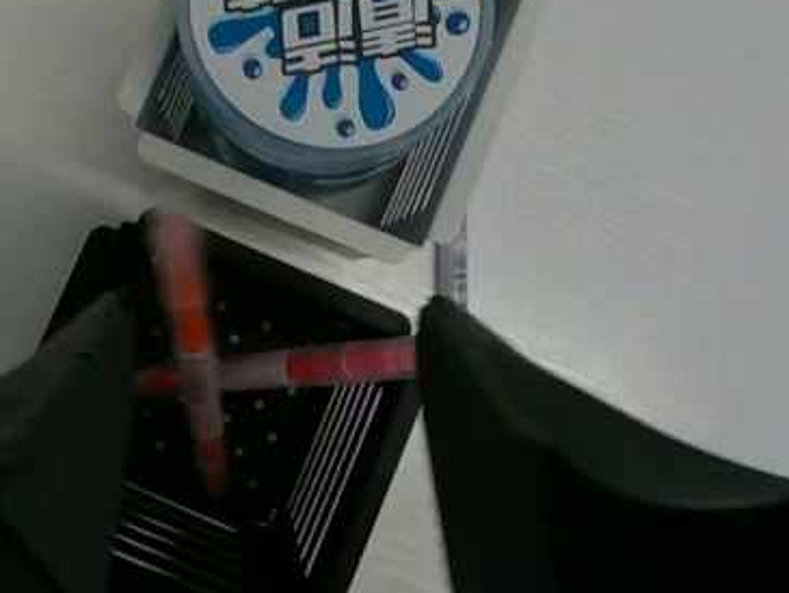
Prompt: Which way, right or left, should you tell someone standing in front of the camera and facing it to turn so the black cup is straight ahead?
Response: right

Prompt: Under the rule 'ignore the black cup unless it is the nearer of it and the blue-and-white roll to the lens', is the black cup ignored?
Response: yes

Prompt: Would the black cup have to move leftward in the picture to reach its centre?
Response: no

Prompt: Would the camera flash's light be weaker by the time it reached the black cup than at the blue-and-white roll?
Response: yes

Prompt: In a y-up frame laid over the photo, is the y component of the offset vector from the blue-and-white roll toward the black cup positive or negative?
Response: negative

